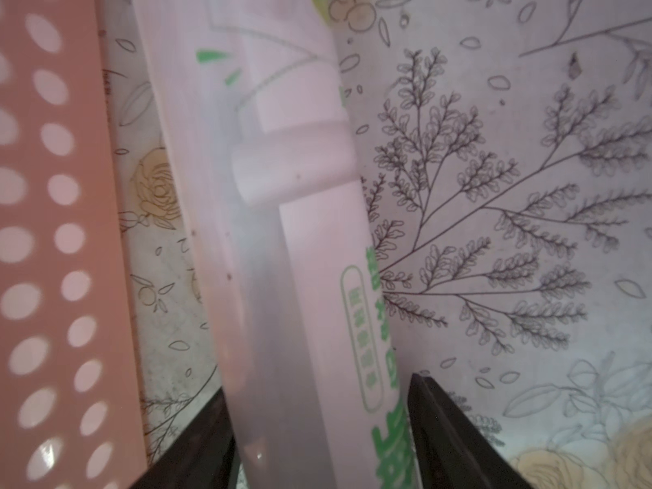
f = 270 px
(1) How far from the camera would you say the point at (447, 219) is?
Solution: 9.7 cm
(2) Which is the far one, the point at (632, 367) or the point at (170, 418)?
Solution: the point at (170, 418)
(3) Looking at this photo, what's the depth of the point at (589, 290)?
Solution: 9.4 cm
